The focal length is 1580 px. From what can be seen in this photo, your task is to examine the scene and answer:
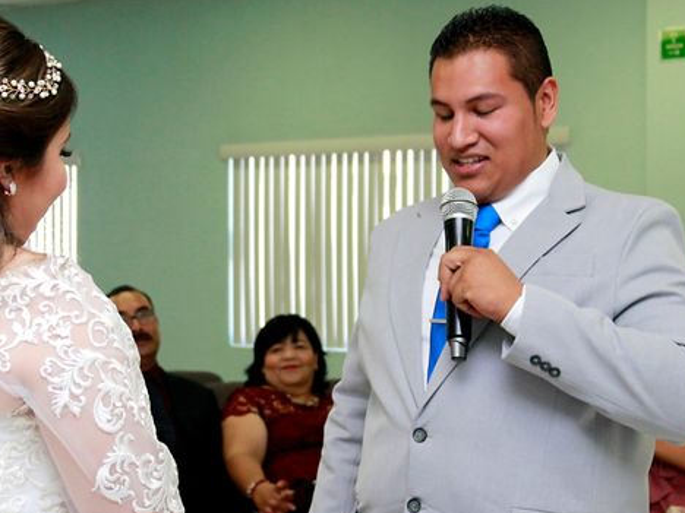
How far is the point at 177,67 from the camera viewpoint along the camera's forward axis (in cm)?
1150

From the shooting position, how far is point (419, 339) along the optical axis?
266 cm

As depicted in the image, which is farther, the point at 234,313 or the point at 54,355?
the point at 234,313

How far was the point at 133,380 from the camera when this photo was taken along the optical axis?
210 centimetres

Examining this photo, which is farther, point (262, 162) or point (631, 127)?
point (262, 162)

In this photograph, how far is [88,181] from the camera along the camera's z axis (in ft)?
39.4

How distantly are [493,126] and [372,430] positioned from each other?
22.1 inches

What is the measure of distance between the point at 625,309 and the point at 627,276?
0.17ft

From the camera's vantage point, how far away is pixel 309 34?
10753 mm

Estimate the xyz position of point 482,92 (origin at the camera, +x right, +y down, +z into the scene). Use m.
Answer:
(0.23, -0.27, 2.61)

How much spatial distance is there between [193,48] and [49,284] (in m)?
9.45

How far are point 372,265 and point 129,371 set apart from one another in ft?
2.78

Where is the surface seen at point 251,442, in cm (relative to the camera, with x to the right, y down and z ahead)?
(-35, 71, 605)

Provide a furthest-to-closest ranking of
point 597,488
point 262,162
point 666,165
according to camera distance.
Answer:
point 262,162 → point 666,165 → point 597,488

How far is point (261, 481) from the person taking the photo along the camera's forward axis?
5847mm

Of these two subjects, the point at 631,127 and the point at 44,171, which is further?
the point at 631,127

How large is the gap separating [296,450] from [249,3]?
552 centimetres

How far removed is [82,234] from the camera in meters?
12.1

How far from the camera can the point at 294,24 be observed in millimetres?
10821

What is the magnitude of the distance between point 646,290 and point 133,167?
945cm

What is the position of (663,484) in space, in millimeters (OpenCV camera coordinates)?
(1071, 761, 5306)

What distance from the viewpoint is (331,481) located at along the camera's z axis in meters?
2.85

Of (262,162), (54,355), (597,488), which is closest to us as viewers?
(54,355)
